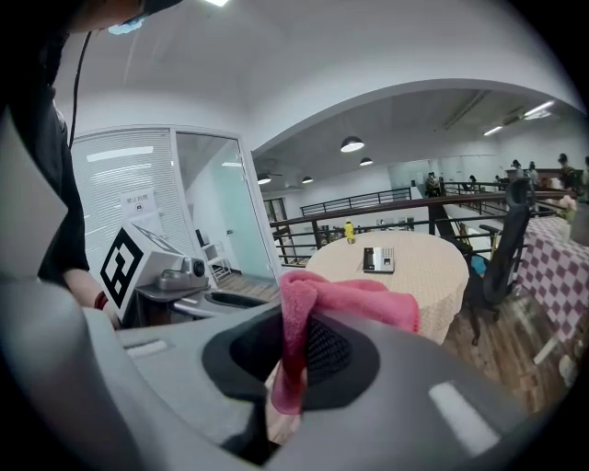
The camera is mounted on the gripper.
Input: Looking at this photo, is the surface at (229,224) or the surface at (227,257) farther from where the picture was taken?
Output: the surface at (227,257)
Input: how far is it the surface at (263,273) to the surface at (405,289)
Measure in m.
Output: ~2.28 m
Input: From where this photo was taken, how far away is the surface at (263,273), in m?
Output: ~2.46 m
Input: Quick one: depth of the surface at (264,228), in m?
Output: ~2.18 m
